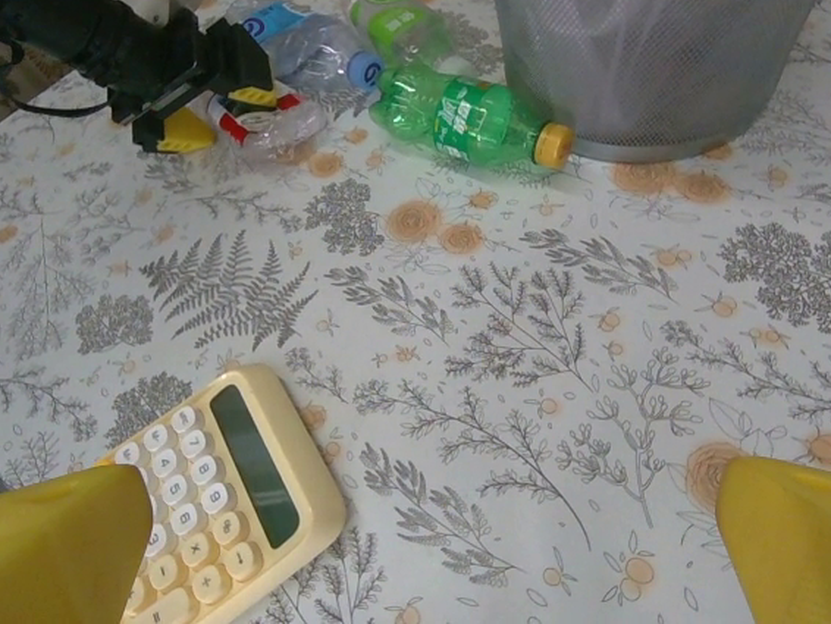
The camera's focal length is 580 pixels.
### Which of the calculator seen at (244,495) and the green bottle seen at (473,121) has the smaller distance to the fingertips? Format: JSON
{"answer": "calculator"}

